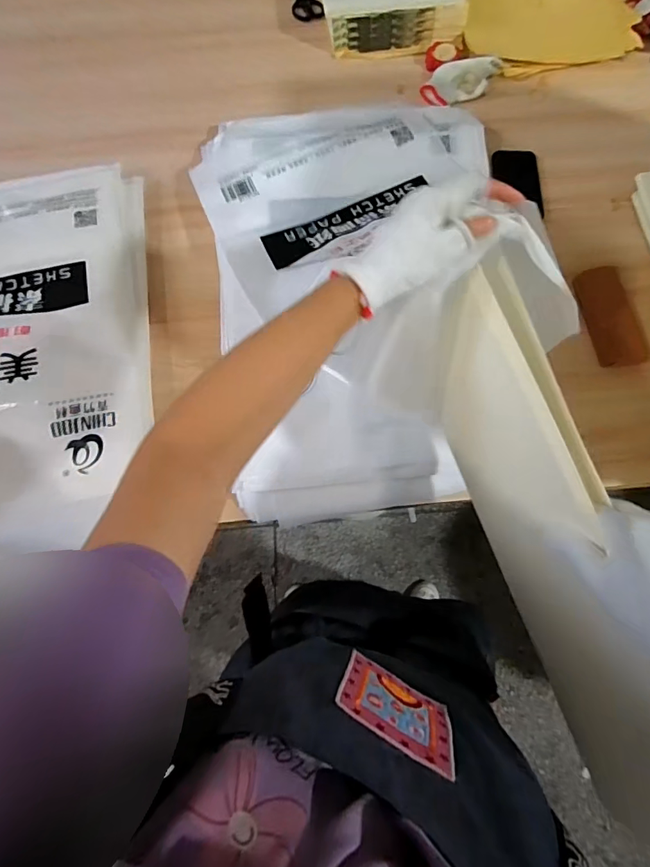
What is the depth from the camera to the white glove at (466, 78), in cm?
83.6
